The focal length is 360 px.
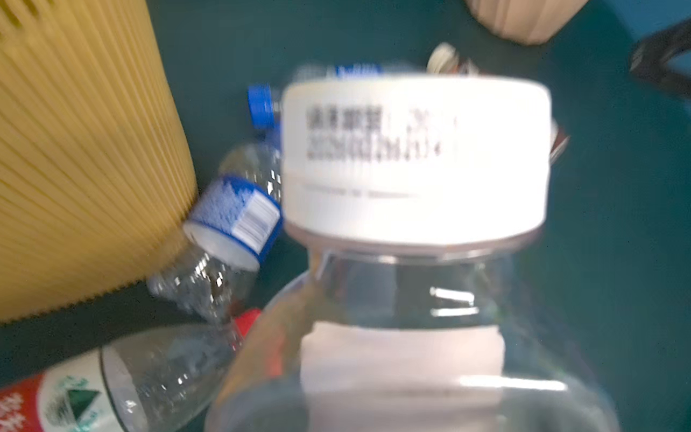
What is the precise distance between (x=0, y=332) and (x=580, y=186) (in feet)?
1.646

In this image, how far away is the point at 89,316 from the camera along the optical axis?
0.267m

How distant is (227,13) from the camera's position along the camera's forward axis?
15.52 inches

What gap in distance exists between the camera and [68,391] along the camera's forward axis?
0.646 ft

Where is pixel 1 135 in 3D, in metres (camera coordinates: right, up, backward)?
(-0.108, 0.023, -0.138)

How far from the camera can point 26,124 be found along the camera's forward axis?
14.0cm

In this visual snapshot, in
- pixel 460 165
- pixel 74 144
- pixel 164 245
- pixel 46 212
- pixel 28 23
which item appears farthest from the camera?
pixel 164 245

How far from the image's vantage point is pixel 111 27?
0.496ft

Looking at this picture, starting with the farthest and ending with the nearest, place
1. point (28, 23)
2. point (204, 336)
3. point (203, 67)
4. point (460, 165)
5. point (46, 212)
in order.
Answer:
point (203, 67), point (204, 336), point (46, 212), point (28, 23), point (460, 165)

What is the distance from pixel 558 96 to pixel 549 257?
0.202 m

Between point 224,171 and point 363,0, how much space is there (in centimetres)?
27.6

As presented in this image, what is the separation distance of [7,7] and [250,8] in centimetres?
31.9

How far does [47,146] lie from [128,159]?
1.41 inches

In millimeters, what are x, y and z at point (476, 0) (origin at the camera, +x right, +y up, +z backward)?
(159, 237, -434)

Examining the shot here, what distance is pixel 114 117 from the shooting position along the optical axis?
0.165 m

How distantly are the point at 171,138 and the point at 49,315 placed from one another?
0.471 ft

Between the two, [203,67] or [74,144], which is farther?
[203,67]

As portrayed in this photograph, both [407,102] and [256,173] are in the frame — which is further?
[256,173]

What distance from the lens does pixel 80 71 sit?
139 mm

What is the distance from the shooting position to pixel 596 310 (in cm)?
32.0

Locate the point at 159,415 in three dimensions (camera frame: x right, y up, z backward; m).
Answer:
(-0.101, -0.104, -0.212)

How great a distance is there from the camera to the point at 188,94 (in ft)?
1.153

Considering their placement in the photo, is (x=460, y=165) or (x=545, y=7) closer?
(x=460, y=165)
